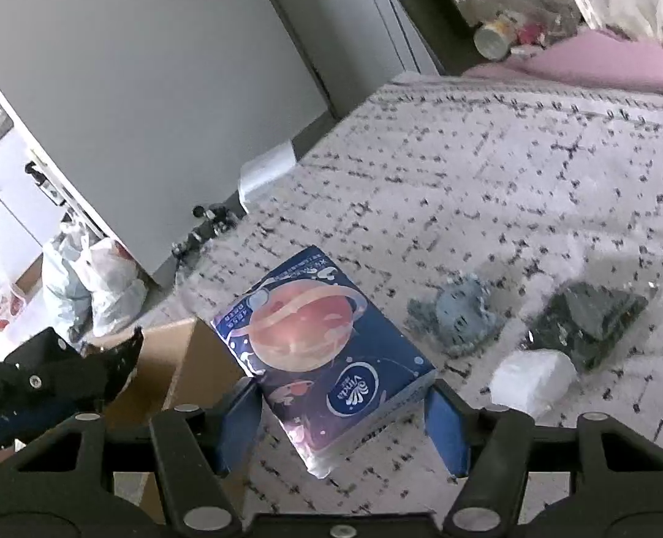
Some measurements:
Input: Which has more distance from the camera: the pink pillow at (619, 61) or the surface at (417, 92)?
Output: surface at (417, 92)
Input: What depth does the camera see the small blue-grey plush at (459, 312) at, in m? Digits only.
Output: 0.314
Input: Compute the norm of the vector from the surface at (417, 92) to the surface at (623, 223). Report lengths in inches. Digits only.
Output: 14.5
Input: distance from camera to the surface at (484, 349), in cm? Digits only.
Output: 30.3
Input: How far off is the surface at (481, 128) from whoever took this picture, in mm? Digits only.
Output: 461
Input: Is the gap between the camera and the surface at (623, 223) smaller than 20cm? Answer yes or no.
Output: No.
